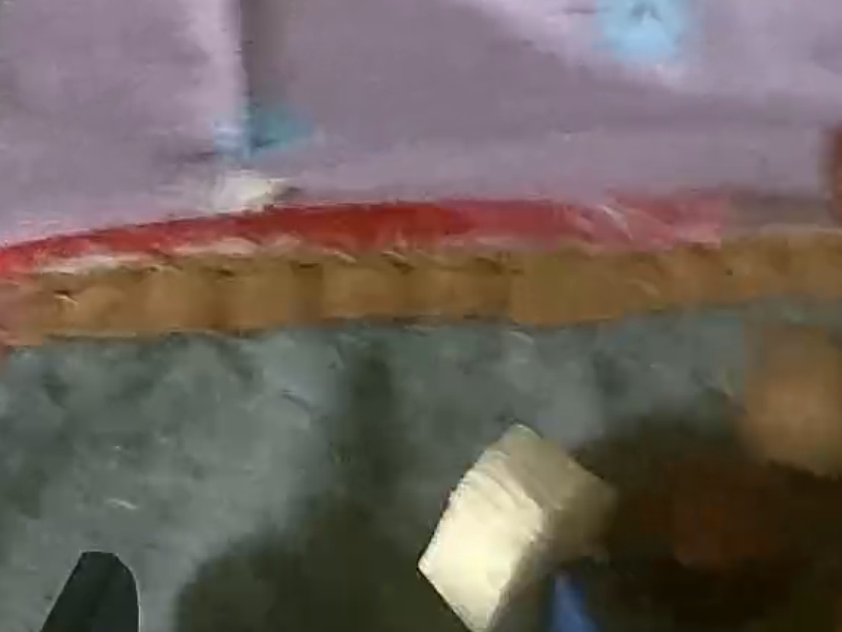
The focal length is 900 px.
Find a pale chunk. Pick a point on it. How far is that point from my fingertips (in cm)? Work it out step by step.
Where the fingertips would meet: at (332, 599), depth ≈ 13.1 cm
Pale chunk: at (516, 540), depth ≈ 11.2 cm
Forward = object depth - fingertip depth = 11.2 - 13.1 = -1.9 cm
Right of the fingertips ≈ 2.4 cm
Down from the fingertips ≈ -1.2 cm
Distance = √(forward² + right² + down²) = √((-1.9)² + 2.4² + (-1.2)²) = 3.3 cm
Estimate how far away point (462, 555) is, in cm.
11.7
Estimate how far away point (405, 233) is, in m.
0.155
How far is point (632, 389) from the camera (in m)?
0.144
